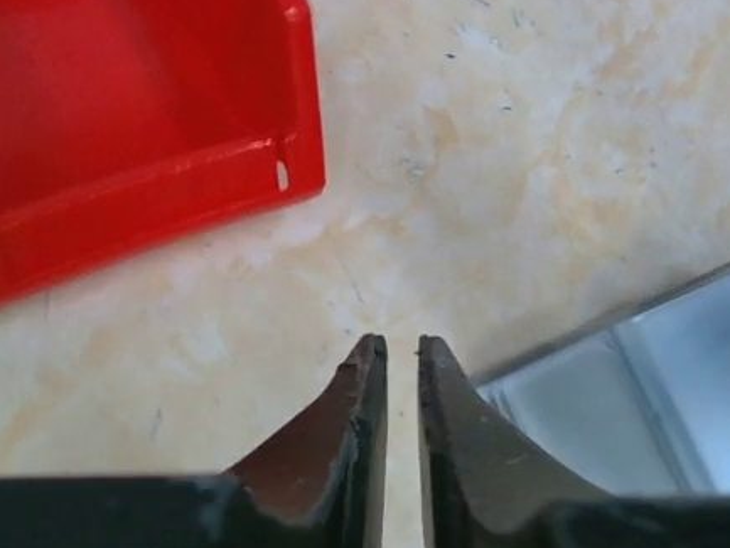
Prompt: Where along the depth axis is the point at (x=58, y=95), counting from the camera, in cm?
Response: 26.6 centimeters.

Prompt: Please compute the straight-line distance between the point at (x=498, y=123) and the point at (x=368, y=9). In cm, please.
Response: 7.6 centimeters.

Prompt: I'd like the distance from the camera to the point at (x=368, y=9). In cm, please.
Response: 31.8 centimeters.

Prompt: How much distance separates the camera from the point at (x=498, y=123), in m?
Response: 0.319 meters.

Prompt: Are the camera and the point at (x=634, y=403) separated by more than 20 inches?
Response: No.

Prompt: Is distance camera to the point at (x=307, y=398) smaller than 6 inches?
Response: Yes.

